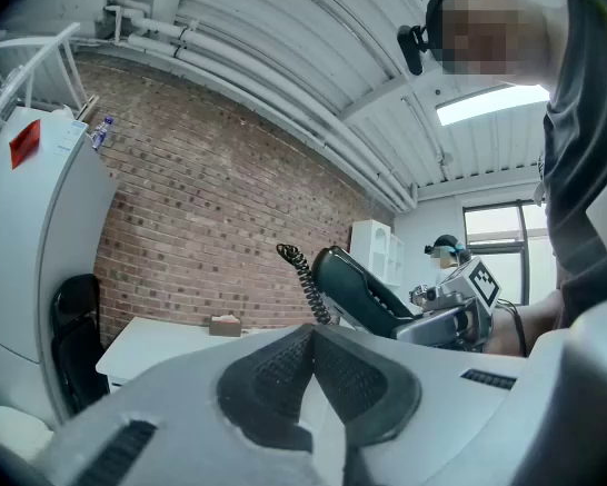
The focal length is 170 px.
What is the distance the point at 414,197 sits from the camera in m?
2.44

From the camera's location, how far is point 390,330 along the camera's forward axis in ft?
0.51

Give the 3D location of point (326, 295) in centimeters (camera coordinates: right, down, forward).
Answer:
(2.2, 5.2, 16.0)

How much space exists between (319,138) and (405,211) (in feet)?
6.69

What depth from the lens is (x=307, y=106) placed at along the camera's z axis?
1166 millimetres

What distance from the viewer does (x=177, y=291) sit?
36.48 inches

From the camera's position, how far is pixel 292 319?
1442mm

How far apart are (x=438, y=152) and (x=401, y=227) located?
135.4 centimetres

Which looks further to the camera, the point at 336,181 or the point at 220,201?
the point at 336,181

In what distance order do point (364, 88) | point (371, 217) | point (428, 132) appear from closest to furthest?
point (364, 88) < point (428, 132) < point (371, 217)

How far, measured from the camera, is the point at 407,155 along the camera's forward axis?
6.234 ft

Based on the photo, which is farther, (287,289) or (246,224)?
(287,289)

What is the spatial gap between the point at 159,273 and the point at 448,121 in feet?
7.98

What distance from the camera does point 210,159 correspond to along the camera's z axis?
1082mm

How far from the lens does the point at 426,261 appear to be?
2.20m

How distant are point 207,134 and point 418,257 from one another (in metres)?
3.02

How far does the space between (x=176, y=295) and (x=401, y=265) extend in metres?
2.73

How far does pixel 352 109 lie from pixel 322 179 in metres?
0.79

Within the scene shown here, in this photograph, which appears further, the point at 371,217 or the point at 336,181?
the point at 371,217

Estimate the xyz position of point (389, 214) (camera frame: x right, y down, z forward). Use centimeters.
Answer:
(155.1, -52.4, 278.5)

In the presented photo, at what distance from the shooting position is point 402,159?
2005mm

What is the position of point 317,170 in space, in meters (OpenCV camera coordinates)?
(0.147, -0.788, 1.732)

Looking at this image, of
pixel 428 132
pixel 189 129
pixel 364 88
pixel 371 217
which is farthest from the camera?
pixel 371 217
